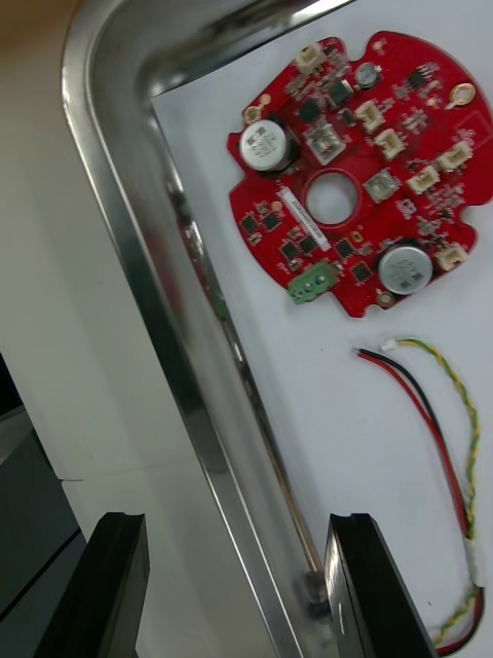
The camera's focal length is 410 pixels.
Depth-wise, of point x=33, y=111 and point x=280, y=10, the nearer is point x=280, y=10.
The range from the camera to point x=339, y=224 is 0.148 meters.
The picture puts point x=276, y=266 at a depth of 0.160 meters.
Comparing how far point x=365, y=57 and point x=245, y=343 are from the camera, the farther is point x=245, y=343.
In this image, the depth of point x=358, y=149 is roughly 0.137 meters.
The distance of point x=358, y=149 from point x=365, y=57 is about 0.028 meters.
